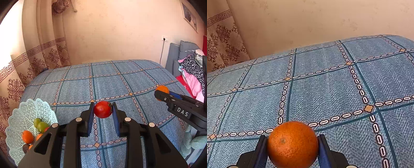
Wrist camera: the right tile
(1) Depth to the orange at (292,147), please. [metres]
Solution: That's 0.096 metres.
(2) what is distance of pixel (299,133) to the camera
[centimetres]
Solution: Its depth is about 10.2 centimetres.
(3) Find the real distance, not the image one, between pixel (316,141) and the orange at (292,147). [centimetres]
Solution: Close to 1.7 centimetres.
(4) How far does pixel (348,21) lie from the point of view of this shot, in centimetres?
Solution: The camera is 95.0 centimetres from pixel (348,21).
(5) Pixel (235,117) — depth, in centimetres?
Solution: The depth is 25.0 centimetres.
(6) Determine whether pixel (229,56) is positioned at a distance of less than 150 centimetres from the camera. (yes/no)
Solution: yes
